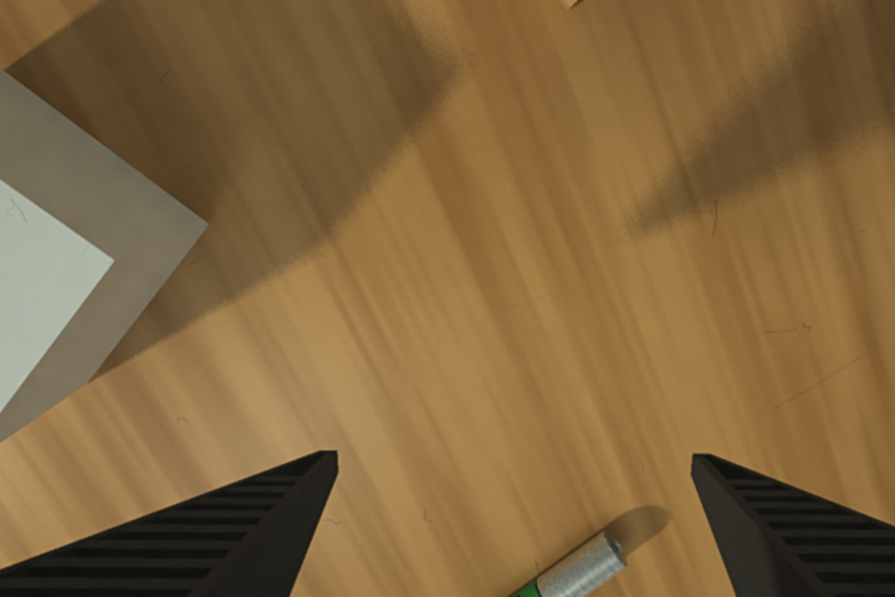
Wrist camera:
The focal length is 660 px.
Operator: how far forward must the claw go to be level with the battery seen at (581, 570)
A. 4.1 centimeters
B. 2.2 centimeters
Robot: A. 4.1 centimeters
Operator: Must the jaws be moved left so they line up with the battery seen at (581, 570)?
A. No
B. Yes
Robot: A. No
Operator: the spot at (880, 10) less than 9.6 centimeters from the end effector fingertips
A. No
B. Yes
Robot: A. No
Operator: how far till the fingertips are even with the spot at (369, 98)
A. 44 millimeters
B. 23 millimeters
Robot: A. 44 millimeters
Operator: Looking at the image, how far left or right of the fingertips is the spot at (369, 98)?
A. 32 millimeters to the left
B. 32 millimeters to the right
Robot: A. 32 millimeters to the left
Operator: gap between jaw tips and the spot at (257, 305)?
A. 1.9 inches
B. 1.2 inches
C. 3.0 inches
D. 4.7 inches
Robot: C. 3.0 inches
